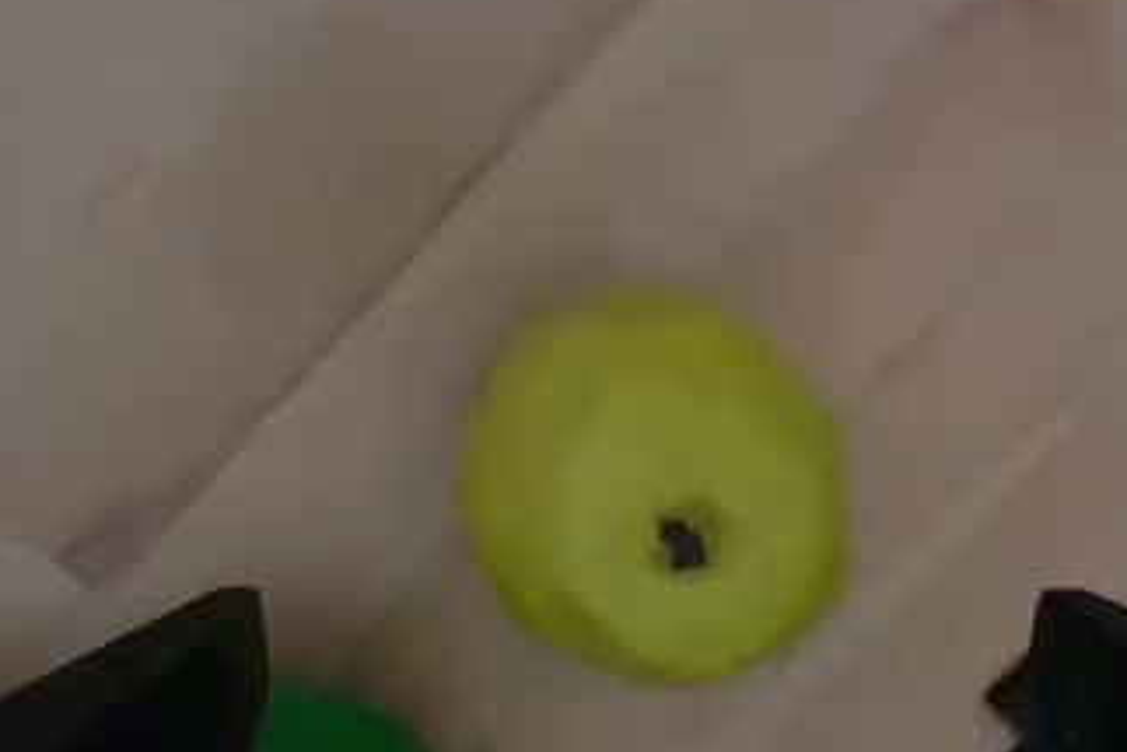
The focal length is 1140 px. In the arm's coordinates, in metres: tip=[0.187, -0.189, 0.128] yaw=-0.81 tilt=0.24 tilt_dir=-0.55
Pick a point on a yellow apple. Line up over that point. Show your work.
Yellow apple: pixel (656, 484)
Where the gripper would land: (483, 390)
Gap right in the image ≈ 0.023 m
Gap up in the image ≈ -0.009 m
Image right, in the arm's axes = (cos(yaw), sin(yaw)) = (cos(-0.81), sin(-0.81)) = (0.689, -0.724)
Image up, in the arm's axes = (-sin(yaw), cos(yaw)) = (0.724, 0.689)
Move = gap right · image right + gap up · image up = 0.023 · (0.689, -0.724) + (-0.009) · (0.724, 0.689) = (0.009, -0.023) m
New position = tip + move = (0.187, -0.189) + (0.009, -0.023) = (0.196, -0.212) m
Length of the move = √(0.009² + (-0.023)²) = 0.025 m
Lined up before moving (within 0.02 m)? 0.025 ≥ 0.02, so no
